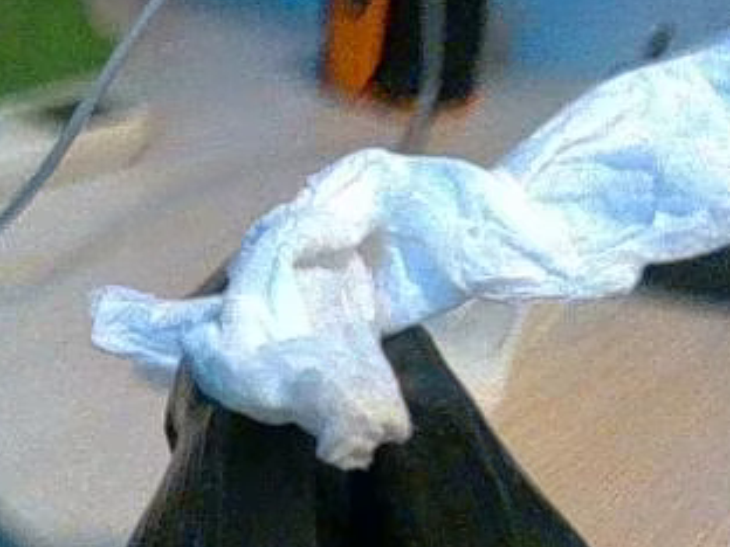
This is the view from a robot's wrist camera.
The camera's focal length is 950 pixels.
Between the crumpled tissue at (499,241) and point (162,503), the one more in the foreground is point (162,503).
When point (520,211) and point (394,480) are compared by camera distance, the farther is point (520,211).
The depth of point (651,471) is 249 millimetres.
Point (492,40) has a depth from the camera of 574 millimetres.
The distance between the lens and point (565,134) is 97 millimetres.
The crumpled tissue at (499,241) and point (394,480) are 29 millimetres apart.
